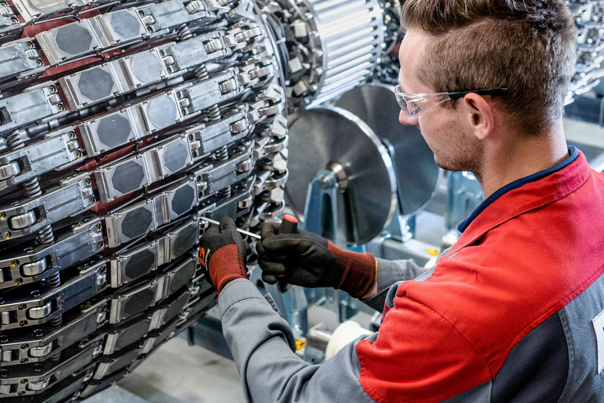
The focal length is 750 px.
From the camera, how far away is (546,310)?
41.9 inches

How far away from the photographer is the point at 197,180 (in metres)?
1.51

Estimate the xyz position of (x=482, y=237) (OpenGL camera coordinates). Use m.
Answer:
(0.29, -0.06, -1.19)

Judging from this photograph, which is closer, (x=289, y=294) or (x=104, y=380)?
(x=104, y=380)

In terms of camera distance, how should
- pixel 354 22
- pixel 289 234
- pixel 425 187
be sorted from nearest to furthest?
pixel 289 234, pixel 354 22, pixel 425 187

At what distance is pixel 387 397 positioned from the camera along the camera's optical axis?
1.09 metres

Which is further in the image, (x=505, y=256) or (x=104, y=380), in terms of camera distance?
(x=104, y=380)

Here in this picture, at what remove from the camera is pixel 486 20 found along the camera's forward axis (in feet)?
3.76

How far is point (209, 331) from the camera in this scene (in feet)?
7.43

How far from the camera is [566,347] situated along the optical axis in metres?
1.07

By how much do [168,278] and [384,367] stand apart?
0.60 meters

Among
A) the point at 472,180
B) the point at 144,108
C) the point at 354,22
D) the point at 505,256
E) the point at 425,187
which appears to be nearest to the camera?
the point at 505,256

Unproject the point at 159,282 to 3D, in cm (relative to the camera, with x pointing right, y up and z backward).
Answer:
(-29, -16, -153)

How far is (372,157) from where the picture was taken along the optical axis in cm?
223

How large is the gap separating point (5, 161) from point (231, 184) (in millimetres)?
521

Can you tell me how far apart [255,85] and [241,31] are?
0.11m

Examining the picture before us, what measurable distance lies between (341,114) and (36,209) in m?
1.16

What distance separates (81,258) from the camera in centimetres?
135

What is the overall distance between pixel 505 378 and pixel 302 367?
333mm

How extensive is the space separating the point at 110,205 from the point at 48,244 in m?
0.14

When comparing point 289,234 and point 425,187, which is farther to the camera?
point 425,187

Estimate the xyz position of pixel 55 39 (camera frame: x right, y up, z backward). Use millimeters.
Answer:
(-404, 265, -1259)

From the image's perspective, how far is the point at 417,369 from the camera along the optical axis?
1078 mm
